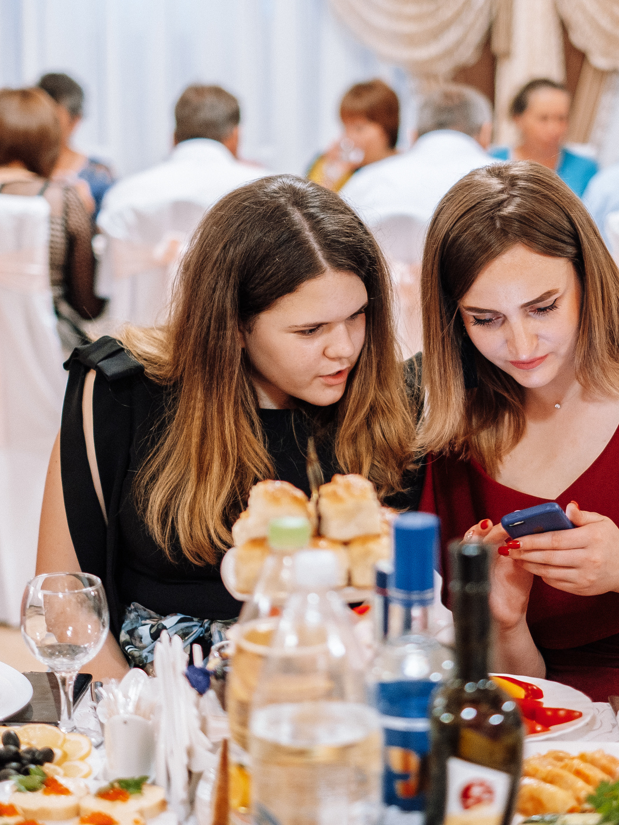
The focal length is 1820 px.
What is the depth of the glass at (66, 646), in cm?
171.9
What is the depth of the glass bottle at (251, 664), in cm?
137.9
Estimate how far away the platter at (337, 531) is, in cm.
157.0
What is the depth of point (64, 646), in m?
1.678
